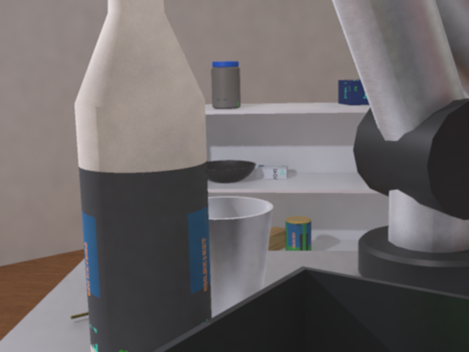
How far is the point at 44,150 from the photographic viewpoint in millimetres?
3270

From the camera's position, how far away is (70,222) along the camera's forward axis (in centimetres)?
340.9

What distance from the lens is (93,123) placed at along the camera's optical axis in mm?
344

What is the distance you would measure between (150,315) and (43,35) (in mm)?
3083

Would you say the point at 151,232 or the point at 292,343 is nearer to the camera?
the point at 151,232

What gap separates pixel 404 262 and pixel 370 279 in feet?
0.595

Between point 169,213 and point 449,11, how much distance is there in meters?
0.353

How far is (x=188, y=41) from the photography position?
3712 millimetres

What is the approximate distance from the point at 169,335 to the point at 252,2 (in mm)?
3787

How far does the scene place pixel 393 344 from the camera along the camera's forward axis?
38.1cm

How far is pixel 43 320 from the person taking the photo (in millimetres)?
525

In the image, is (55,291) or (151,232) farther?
(55,291)

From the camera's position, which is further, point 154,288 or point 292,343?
point 292,343

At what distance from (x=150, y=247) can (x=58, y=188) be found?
10.237 feet

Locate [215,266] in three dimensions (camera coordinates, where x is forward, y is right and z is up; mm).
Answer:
(474, -15, -68)

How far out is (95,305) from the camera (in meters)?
0.368

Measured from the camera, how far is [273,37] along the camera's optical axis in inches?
161.30

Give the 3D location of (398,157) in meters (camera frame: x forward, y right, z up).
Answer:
(0.558, 0.145, 0.017)

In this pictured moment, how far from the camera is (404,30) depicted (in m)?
0.516

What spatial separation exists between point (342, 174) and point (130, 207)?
1.611 meters

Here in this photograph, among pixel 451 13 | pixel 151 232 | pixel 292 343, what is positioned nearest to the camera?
pixel 151 232

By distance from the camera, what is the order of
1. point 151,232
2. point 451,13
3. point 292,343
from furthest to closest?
point 451,13 > point 292,343 > point 151,232

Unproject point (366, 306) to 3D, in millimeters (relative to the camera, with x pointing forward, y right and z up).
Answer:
(388, 81, -80)
